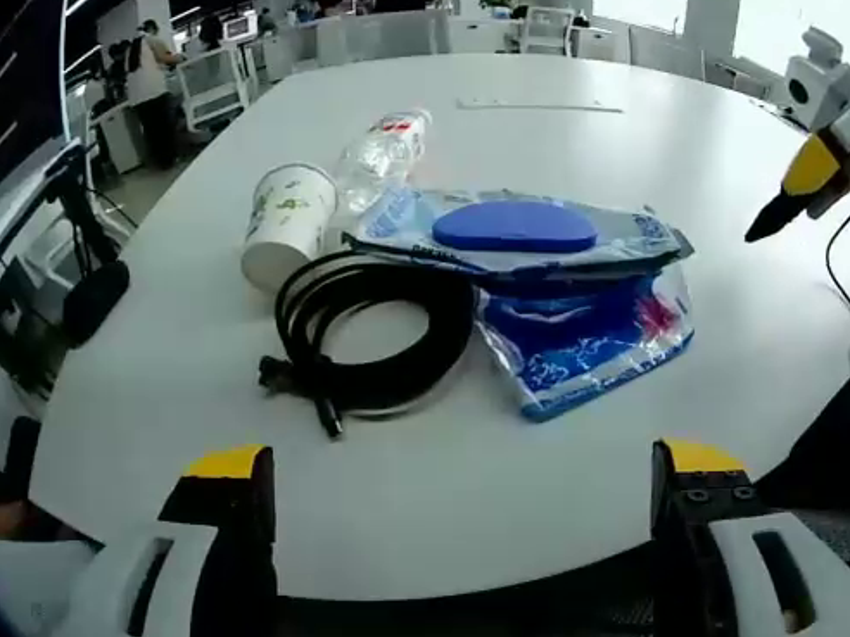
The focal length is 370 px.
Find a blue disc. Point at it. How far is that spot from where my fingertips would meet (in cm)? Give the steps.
Where the fingertips would meet: at (456, 428), depth ≈ 12.4 cm
Blue disc: at (505, 223), depth ≈ 24.1 cm
Forward = object depth − fingertip depth = 24.1 − 12.4 = 11.7 cm
Right of the fingertips ≈ 3.1 cm
Down from the fingertips ≈ -9.3 cm
Straight-line distance = √(forward² + right² + down²) = √(11.7² + 3.1² + (-9.3)²) = 15.3 cm
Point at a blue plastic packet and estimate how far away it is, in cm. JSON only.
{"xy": [565, 351], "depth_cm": 19.8}
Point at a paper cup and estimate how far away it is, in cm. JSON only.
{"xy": [298, 195], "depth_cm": 22.7}
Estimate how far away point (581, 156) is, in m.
0.40
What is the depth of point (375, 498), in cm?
14.7
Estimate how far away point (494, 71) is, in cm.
73.6
